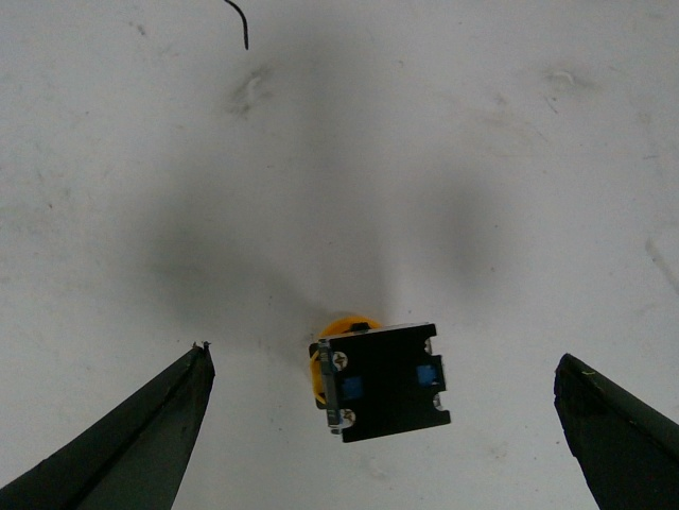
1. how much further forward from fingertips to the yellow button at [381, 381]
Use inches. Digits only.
0.4
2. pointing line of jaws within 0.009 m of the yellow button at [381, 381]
no
